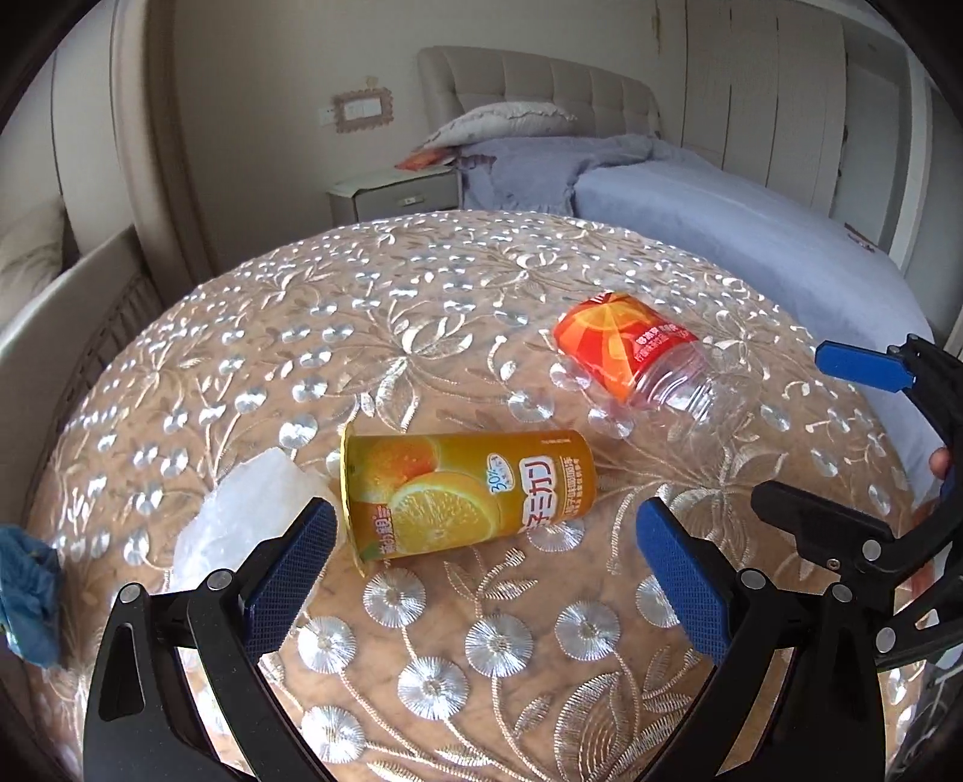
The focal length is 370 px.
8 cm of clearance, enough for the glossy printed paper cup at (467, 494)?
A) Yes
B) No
A) Yes

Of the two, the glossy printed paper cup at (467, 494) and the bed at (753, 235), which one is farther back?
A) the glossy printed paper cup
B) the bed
B) the bed

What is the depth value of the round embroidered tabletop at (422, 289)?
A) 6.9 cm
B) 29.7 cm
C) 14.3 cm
B) 29.7 cm

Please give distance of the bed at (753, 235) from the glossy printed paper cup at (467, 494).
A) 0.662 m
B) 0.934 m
B) 0.934 m

